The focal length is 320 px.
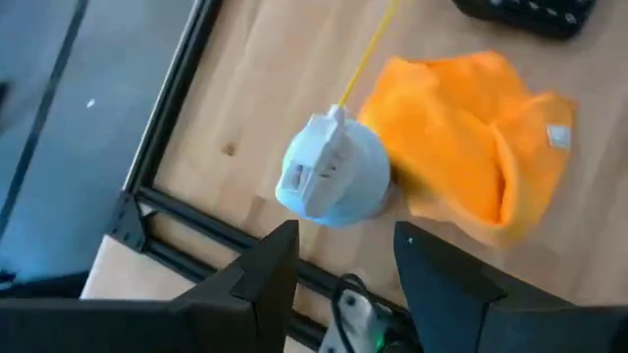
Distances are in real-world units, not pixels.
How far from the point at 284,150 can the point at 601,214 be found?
0.318 m

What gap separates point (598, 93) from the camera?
29.5 cm

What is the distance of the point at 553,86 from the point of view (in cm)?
30.5

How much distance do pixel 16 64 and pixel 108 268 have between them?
2.067 metres

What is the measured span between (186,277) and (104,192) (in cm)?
141.0

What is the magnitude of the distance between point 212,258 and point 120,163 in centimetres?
137.9

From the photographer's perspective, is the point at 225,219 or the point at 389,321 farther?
the point at 225,219

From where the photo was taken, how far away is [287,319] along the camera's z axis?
0.087 meters

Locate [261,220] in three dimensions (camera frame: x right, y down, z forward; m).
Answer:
(-0.064, 0.048, 0.374)

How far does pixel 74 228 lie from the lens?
1.522 meters

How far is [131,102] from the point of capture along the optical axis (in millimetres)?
1497

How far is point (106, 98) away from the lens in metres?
1.542

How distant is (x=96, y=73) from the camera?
5.169ft

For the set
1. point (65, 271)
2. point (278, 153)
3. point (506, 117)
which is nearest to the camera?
point (506, 117)

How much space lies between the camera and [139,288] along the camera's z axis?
393 mm

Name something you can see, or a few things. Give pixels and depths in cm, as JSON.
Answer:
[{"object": "white spray bottle", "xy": [329, 181], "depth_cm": 15.2}]

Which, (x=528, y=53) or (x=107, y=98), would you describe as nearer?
(x=528, y=53)

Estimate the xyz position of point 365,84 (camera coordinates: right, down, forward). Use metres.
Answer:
(0.055, -0.105, 0.355)
